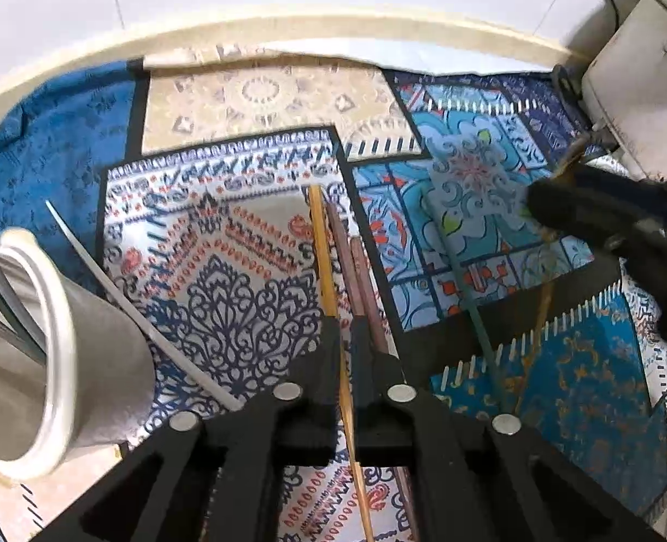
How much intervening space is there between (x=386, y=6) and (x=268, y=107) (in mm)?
154

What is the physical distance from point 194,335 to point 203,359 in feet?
0.05

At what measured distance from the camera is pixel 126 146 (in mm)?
204

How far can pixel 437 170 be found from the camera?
0.23 m

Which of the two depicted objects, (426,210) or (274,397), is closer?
(274,397)

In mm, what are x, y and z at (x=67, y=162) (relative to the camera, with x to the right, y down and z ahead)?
(-211, -79, 192)

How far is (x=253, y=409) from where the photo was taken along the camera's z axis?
0.07 meters

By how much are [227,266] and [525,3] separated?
397 millimetres

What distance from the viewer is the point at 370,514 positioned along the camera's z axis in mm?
154

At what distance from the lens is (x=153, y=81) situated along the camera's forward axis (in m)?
0.23

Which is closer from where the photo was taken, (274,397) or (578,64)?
(274,397)

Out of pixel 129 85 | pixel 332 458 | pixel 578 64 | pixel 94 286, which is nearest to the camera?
pixel 332 458

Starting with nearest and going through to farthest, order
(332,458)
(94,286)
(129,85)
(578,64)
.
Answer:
(332,458)
(94,286)
(129,85)
(578,64)

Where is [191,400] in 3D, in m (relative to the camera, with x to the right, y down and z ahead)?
(-0.078, 0.072, 0.163)

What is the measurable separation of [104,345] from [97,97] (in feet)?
0.78

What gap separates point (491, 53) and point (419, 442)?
0.39 m

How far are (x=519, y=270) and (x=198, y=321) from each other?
215mm

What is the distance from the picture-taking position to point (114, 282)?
17.5cm

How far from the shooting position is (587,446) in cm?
17.8

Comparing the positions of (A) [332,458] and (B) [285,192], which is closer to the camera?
(A) [332,458]

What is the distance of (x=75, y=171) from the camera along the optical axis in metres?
0.19

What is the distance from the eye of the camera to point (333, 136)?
23.0 cm

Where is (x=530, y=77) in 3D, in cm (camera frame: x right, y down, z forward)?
(23.7, -22.9, 30.3)
